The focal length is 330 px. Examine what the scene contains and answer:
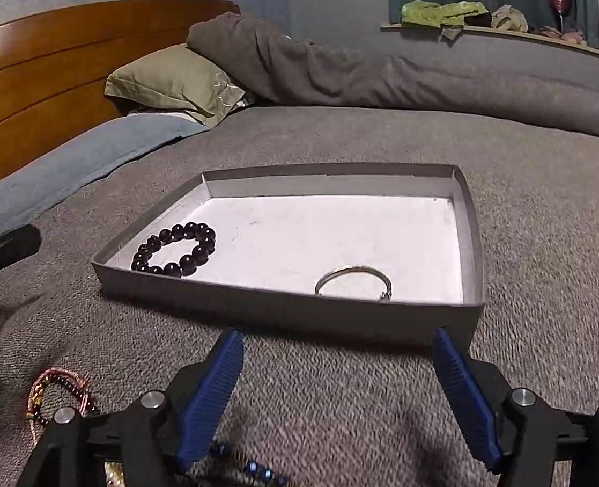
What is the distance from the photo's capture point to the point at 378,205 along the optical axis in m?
0.31

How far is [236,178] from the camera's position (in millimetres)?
375

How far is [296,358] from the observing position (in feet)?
0.57

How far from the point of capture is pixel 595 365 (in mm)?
115

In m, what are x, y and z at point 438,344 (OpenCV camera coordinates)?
(0.048, 0.035, 0.104)

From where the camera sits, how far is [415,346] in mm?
165

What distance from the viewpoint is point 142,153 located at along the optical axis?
27.31 inches

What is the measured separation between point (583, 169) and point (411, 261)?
0.39m

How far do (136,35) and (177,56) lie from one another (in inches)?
11.67

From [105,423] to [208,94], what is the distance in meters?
0.99

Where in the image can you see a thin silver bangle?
[354,281]

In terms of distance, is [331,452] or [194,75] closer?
[331,452]

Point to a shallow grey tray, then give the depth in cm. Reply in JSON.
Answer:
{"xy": [473, 242], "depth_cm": 19.3}

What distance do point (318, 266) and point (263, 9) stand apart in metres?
2.17

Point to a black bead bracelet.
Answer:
(176, 248)

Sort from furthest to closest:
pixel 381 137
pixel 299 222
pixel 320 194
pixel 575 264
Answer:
pixel 381 137 → pixel 320 194 → pixel 299 222 → pixel 575 264

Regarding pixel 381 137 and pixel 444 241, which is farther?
pixel 381 137

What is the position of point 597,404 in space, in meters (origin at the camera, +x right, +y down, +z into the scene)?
(0.143, 0.080, 0.096)

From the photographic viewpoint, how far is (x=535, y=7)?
1.59m

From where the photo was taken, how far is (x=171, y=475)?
5.2 centimetres

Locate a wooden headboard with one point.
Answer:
(17,76)
